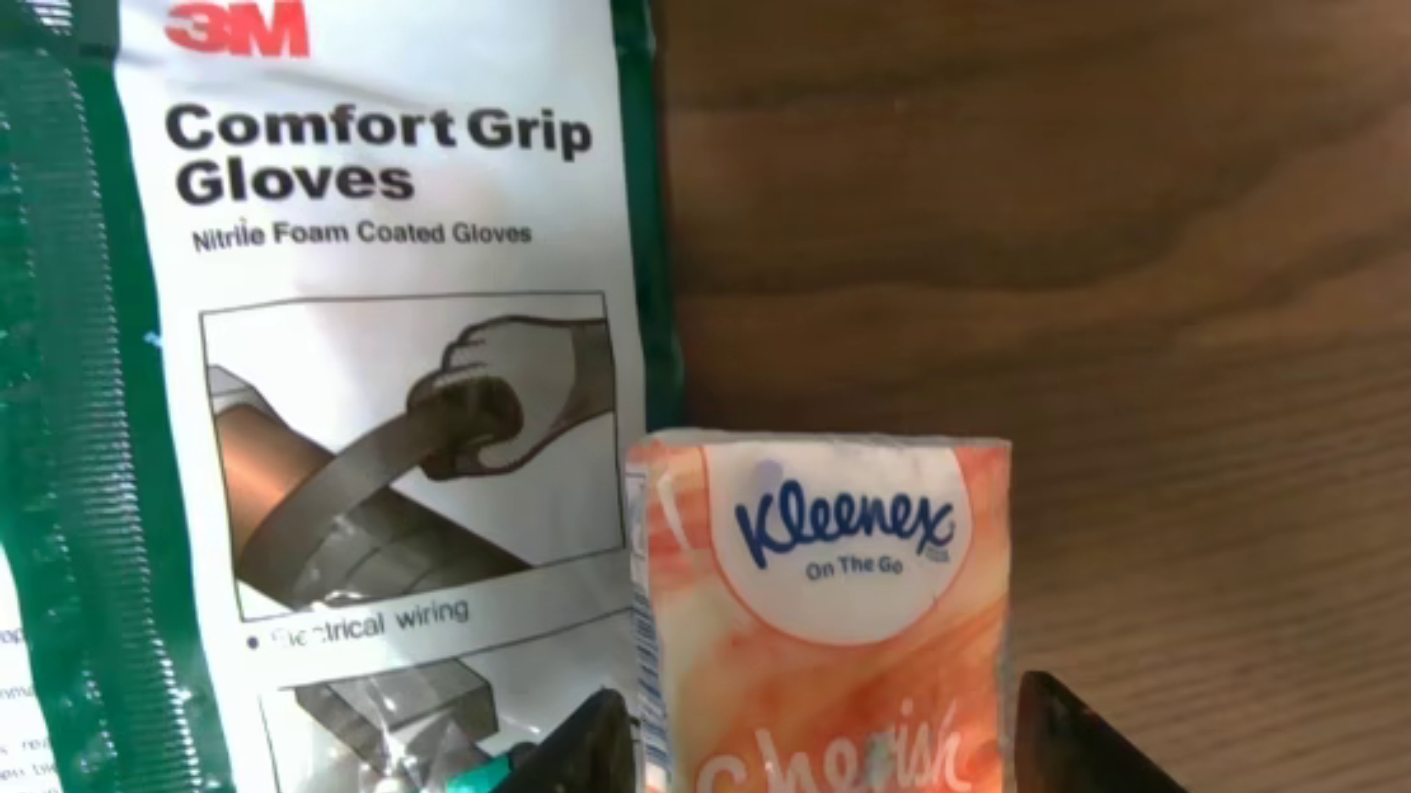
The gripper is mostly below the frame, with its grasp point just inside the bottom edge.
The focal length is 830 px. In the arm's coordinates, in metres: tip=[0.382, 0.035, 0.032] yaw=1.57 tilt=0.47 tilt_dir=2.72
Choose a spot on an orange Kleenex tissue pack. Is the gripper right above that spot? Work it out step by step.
Orange Kleenex tissue pack: pixel (822, 545)
Going straight down, the gripper lands at: (793, 739)
Gap right in the image ~ 0.004 m
Gap up in the image ~ 0.023 m
Image right, in the arm's axes = (cos(yaw), sin(yaw)) = (cos(1.57), sin(1.57)) = (0.001, 1.000)
Image up, in the arm's axes = (-sin(yaw), cos(yaw)) = (-1.000, 0.001)
Move = gap right * image right + gap up * image up = 0.004 * (0.001, 1.000) + 0.023 * (-1.000, 0.001) = (-0.023, 0.004) m
Target = tip + move = (0.382, 0.035) + (-0.023, 0.004) = (0.359, 0.039) m
Length of the move = sqrt((-0.023)**2 + 0.004**2) = 0.023 m
Lined up (within 0.02 m)? 0.023 >= 0.02, so no
